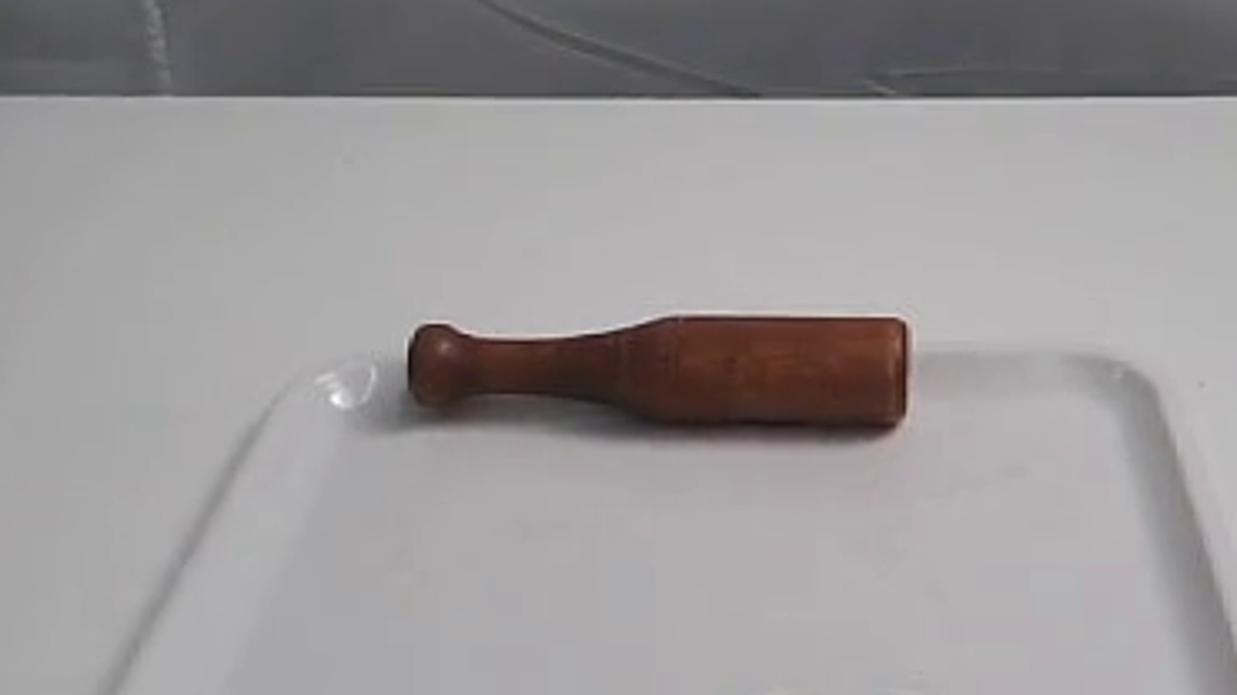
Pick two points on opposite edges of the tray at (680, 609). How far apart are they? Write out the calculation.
Physical size ≈ 27.2 cm
Edge pixels: (163, 602), (1236, 589)
Apparent size = √((1236 - 163)² + (602 - 589)²) = 1073 px
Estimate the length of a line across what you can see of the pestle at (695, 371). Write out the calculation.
Physical size ≈ 15.0 cm
Edge pixels: (409, 366), (907, 376)
Apparent size = √((907 - 409)² + (376 - 366)²) = 498 px
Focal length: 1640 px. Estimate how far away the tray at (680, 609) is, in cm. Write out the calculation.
Distance from the camera = focal length × physical size / apparent size = 1640 × 27.2 / 1073 = 41.6 cm
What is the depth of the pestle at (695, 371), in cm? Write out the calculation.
Distance from the camera = focal length × physical size / apparent size = 1640 × 15.0 / 498 = 49.4 cm
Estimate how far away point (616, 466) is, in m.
0.477
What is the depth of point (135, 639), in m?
0.414
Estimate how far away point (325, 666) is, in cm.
40.4
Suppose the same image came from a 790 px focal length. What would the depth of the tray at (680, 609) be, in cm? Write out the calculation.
Distance from the camera = focal length × physical size / apparent size = 790 × 27.2 / 1073 = 20.0 cm
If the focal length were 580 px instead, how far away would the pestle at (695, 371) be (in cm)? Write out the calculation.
Distance from the camera = focal length × physical size / apparent size = 580 × 15.0 / 498 = 17.5 cm
